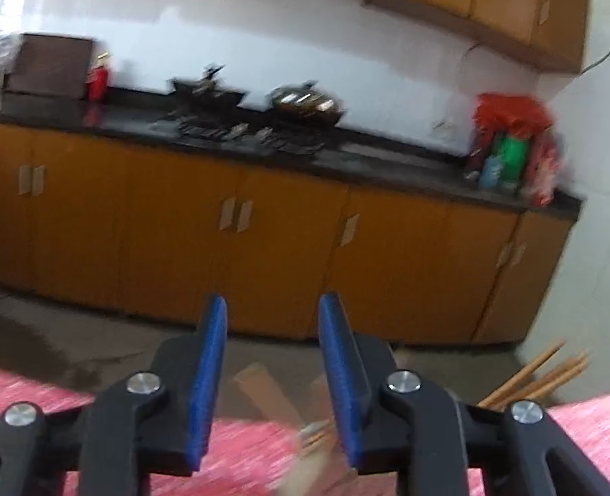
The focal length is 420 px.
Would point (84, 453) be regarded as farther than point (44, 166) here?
No

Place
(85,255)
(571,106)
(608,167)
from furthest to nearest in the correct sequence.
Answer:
(571,106)
(608,167)
(85,255)

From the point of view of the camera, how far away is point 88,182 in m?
1.302

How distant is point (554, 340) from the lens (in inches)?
69.46

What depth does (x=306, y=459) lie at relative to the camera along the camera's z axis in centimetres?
30.7

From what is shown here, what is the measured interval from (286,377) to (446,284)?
0.777 meters

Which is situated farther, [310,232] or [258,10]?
[258,10]

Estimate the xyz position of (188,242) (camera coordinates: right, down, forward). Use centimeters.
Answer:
(-41.7, -1.5, 145.2)

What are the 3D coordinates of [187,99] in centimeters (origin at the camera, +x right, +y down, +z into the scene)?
(-44.2, -55.8, 145.1)

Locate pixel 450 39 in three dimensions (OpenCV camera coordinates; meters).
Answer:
(0.789, -1.067, 1.881)

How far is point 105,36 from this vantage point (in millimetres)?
1595

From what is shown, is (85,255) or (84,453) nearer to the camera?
(84,453)

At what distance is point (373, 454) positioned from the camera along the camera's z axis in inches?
2.83

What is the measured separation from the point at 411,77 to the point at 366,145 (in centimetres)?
42.8

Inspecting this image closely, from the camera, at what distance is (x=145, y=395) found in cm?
7.4

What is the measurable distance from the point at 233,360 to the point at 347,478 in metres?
1.305

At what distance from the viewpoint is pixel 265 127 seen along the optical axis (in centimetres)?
163.6

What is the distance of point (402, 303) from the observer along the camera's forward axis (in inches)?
67.51

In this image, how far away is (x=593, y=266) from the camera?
158.9 centimetres

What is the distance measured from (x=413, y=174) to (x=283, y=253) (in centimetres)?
62.6

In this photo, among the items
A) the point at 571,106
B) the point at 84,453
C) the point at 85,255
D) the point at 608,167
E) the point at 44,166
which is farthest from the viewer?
the point at 571,106

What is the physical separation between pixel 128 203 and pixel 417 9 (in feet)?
4.837

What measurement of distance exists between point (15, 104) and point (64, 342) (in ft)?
3.260
